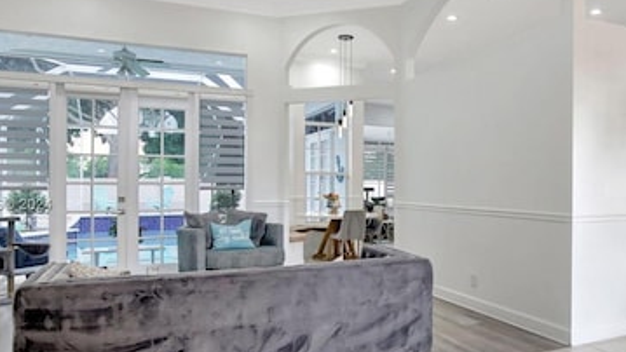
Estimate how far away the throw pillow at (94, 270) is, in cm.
285.0
